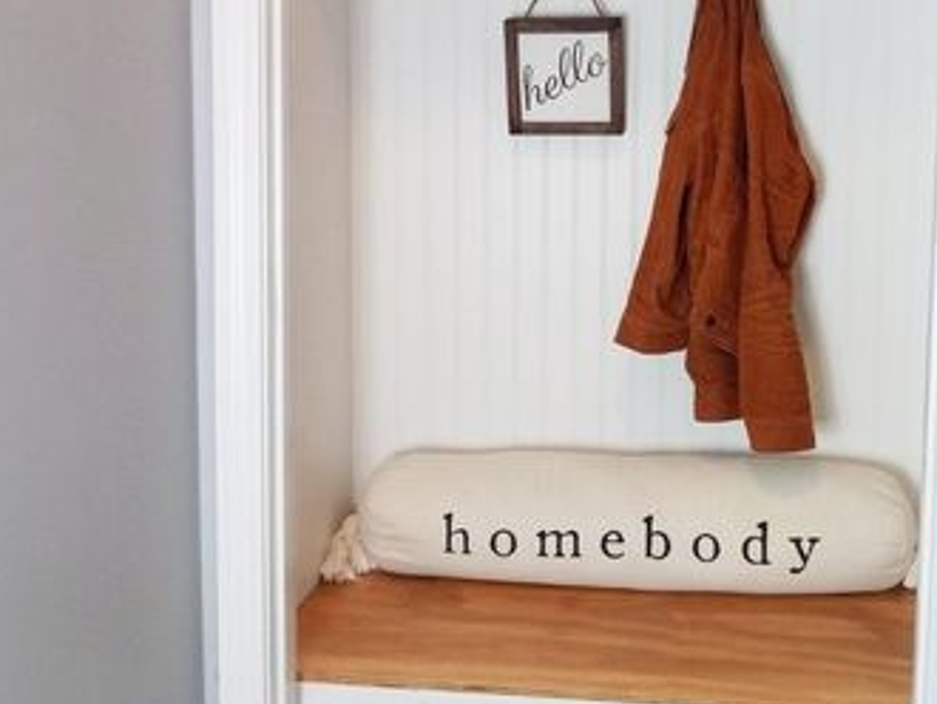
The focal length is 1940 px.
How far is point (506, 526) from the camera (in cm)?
247.6
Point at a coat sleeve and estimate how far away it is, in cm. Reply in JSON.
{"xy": [773, 271], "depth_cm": 243.6}
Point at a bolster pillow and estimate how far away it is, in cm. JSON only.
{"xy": [634, 523], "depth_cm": 246.3}
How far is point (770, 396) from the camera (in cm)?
241.6
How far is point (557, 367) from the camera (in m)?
2.64
